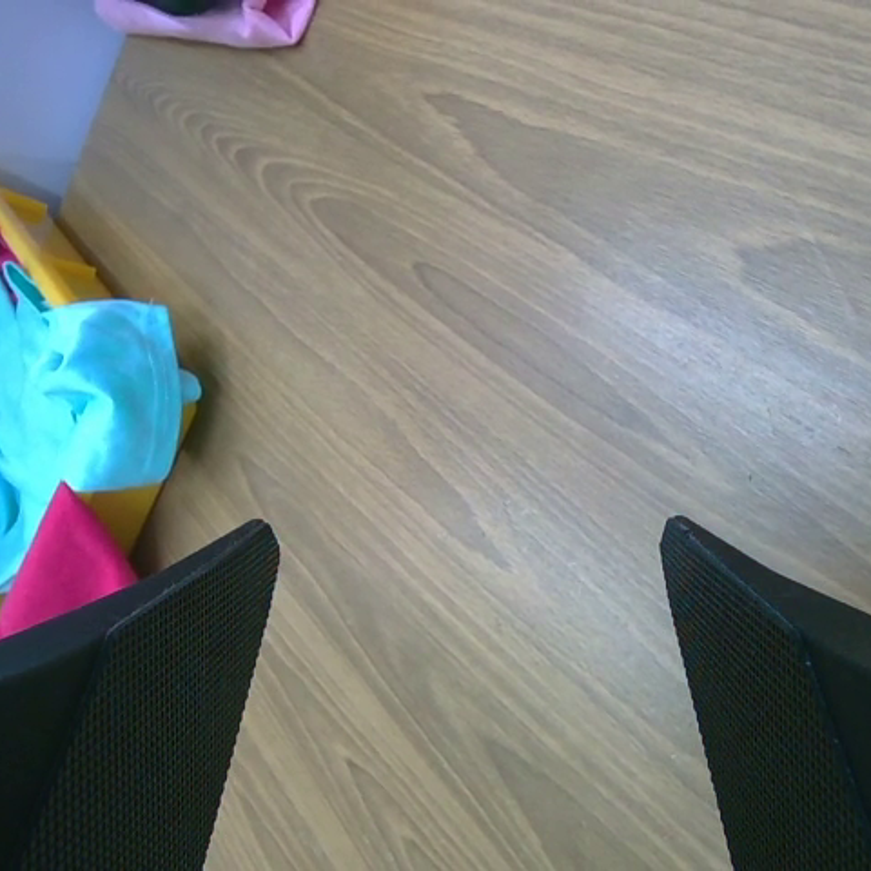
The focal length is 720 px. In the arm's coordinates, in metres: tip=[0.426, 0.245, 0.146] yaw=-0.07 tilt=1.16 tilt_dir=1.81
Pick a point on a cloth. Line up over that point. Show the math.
Cloth: at (211, 28)
Spot straight below the gripper: (682, 548)
Error right in the image ≈ -0.267 m
Error up in the image ≈ 0.326 m
Image right, in the arm's axes = (cos(yaw), sin(yaw)) = (cos(-0.07), sin(-0.07)) = (0.998, -0.070)
Image up, in the arm's axes = (-sin(yaw), cos(yaw)) = (0.070, 0.998)
Move = error right * image right + error up * image up = -0.267 * (0.998, -0.070) + 0.326 * (0.070, 0.998) = (-0.244, 0.344) m
Target = tip + move = (0.426, 0.245) + (-0.244, 0.344) = (0.182, 0.589) m
Distance to move = sqrt((-0.244)^2 + 0.344^2) = 0.422 m
Already lined up (within 0.02 m)? 0.422 >= 0.02, so no
